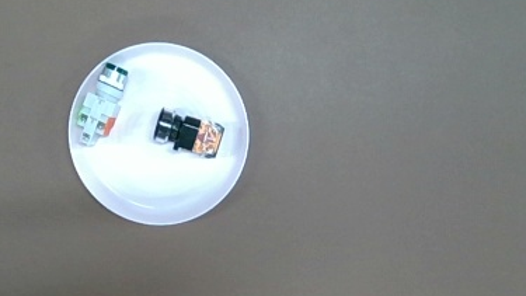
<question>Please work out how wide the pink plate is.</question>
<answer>Somewhere near 0.186 m.</answer>
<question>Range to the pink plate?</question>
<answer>Looks like 0.578 m.</answer>
